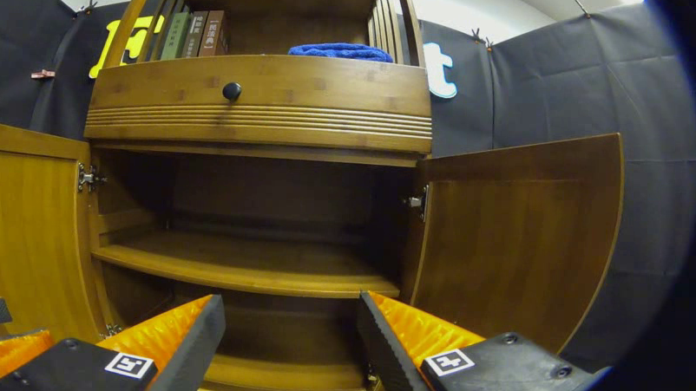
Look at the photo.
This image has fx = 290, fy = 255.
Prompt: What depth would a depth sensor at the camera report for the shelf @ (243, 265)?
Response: 46.5 centimetres

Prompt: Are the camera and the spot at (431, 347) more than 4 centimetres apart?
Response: yes

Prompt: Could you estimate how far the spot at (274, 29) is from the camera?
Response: 71.3 centimetres

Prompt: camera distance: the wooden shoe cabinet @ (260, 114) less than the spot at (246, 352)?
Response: yes

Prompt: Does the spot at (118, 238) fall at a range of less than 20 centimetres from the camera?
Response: no

